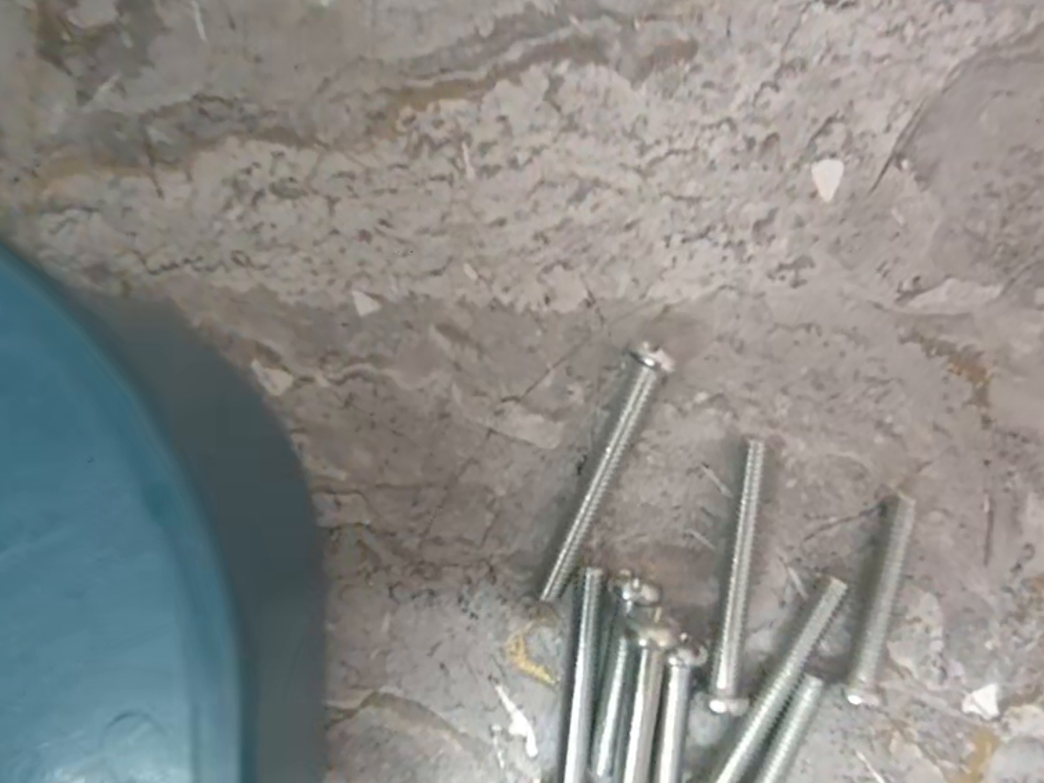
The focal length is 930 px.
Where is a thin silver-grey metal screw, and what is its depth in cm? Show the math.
Location: (653, 368)
Edge pixels: (540, 588), (656, 348)
Size in pixels = √((656 − 540)² + (588 − 348)²) = 267 px
Actual size ≈ 4.2 cm
Distance = focal length × actual size / size in pixels = 930 × 4.2 / 267 = 14.6 cm
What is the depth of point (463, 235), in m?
0.151
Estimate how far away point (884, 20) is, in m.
0.145
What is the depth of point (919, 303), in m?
0.151
